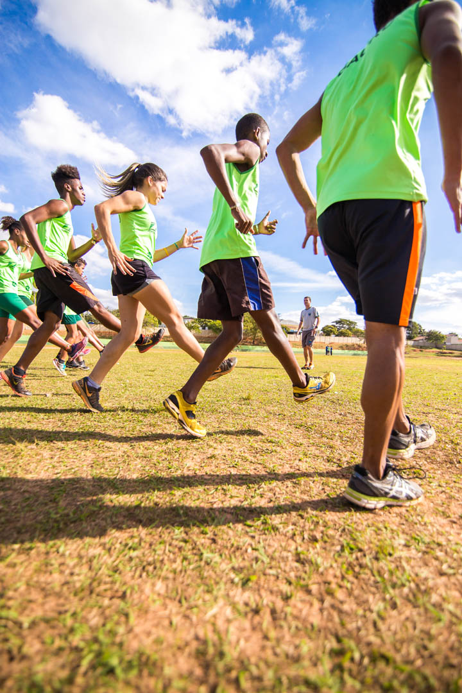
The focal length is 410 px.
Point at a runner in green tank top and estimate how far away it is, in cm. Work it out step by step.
Position in the image: (238, 271)
Edge pixels: (205, 434), (244, 115)
Size in the image = sqrt((244 - 205)**2 + (434 - 115)**2) = 321 px
Actual size ~ 167.9 cm
Depth = focal length * actual size / size in the image = 410 * 167.9 / 321 = 214.5 cm
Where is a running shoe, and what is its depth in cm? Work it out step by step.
Position in the image: (382, 488)
Edge pixels: (346, 487), (423, 491)
Size in the image = sqrt((423 - 346)**2 + (491 - 487)**2) = 77 px
Actual size ~ 25.7 cm
Depth = focal length * actual size / size in the image = 410 * 25.7 / 77 = 136.8 cm
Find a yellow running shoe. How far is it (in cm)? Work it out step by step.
Position in the image: (184, 414)
Edge pixels: (169, 395), (203, 436)
Size in the image = sqrt((203 - 169)**2 + (436 - 395)**2) = 53 px
Actual size ~ 26.0 cm
Depth = focal length * actual size / size in the image = 410 * 26.0 / 53 = 201.1 cm
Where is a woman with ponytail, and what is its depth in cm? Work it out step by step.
Position in the image: (138, 271)
Edge pixels: (101, 410), (138, 165)
Size in the image = sqrt((138 - 101)**2 + (410 - 165)**2) = 248 px
Actual size ~ 150.0 cm
Depth = focal length * actual size / size in the image = 410 * 150.0 / 248 = 248.0 cm
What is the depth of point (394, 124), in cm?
138.6
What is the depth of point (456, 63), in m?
1.26
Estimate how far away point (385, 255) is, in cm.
133.7
